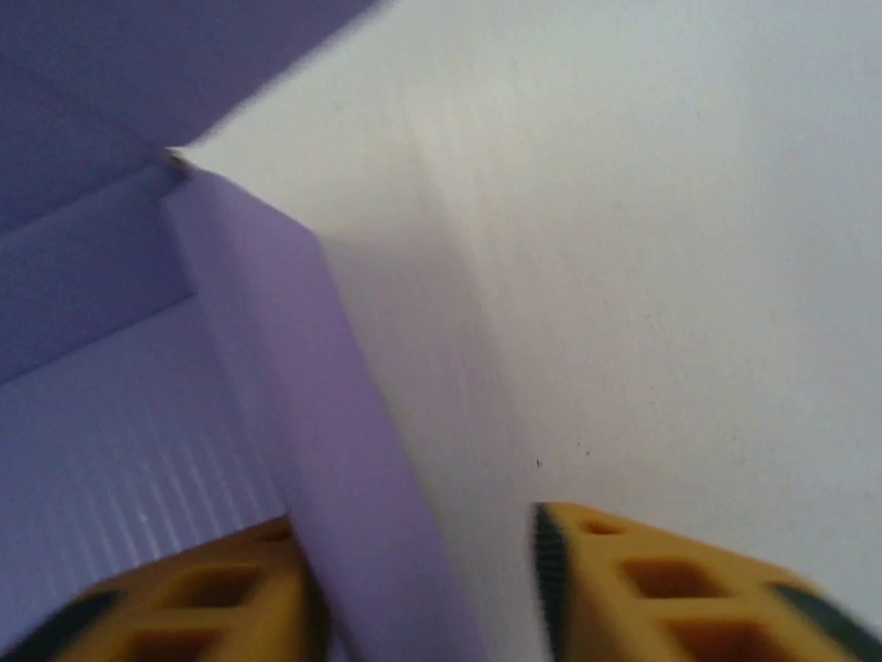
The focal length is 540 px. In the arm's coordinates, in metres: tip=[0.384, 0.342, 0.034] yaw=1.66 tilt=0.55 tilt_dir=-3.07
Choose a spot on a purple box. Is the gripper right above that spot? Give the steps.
Purple box: at (190, 399)
Where the gripper would land: (449, 519)
Error right in the picture: about -0.050 m
Error up in the picture: about 0.024 m
Picture right, in the arm's axes = (cos(yaw), sin(yaw)) = (cos(1.66), sin(1.66)) = (-0.089, 0.996)
Picture up, in the arm's axes = (-sin(yaw), cos(yaw)) = (-0.996, -0.089)
Move = error right * picture right + error up * picture up = -0.050 * (-0.089, 0.996) + 0.024 * (-0.996, -0.089) = (-0.019, -0.052) m
Target = tip + move = (0.384, 0.342) + (-0.019, -0.052) = (0.365, 0.290) m
Distance to move = sqrt((-0.019)^2 + (-0.052)^2) = 0.055 m
Lined up (within 0.02 m)? 0.055 >= 0.02, so no
